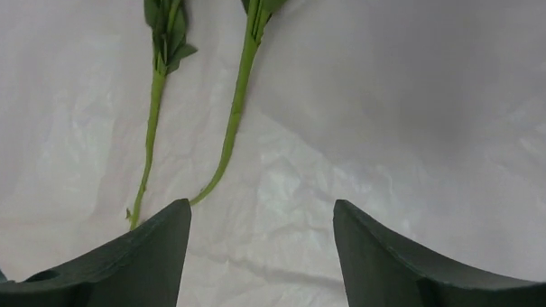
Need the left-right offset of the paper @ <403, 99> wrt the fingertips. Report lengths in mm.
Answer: 73 right
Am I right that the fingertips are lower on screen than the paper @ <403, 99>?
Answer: yes
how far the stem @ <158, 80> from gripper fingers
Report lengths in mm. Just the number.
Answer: 156
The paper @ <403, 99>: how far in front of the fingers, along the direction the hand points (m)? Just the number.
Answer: 0.059
